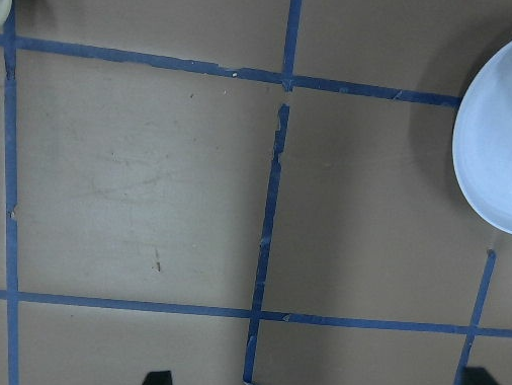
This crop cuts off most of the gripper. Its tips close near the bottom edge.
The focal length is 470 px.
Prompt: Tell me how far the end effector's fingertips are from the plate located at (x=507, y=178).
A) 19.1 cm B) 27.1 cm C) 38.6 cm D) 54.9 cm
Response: C

